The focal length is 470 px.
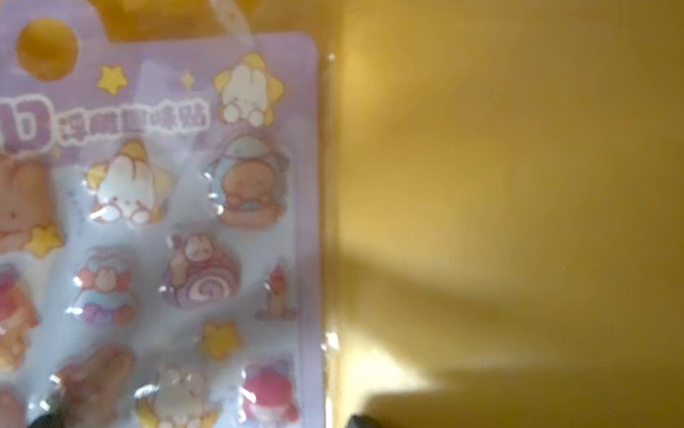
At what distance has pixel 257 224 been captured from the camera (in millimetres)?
87

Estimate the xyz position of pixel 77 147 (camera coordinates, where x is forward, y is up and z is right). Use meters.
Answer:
(0.074, 0.011, -0.046)

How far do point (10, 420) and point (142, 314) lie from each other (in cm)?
3.1

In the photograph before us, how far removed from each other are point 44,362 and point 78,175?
0.033m

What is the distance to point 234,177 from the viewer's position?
84mm

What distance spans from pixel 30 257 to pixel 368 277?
0.061 metres

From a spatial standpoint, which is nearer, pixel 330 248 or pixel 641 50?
pixel 641 50

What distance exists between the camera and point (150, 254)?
0.082m

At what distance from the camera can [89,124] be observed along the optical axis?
73 millimetres

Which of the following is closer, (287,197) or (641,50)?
(641,50)

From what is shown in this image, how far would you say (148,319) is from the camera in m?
0.085

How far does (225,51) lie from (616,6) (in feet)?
0.171

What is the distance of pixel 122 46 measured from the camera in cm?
7.1

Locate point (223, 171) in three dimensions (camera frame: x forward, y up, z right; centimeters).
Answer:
(8.3, 0.7, -2.1)

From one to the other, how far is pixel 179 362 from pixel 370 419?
0.123ft

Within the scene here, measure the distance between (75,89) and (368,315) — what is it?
0.065m

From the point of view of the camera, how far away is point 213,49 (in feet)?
0.250

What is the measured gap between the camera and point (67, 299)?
78mm

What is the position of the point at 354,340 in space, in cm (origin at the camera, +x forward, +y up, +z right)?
(9.6, -2.2, 0.1)

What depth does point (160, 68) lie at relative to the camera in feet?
0.244
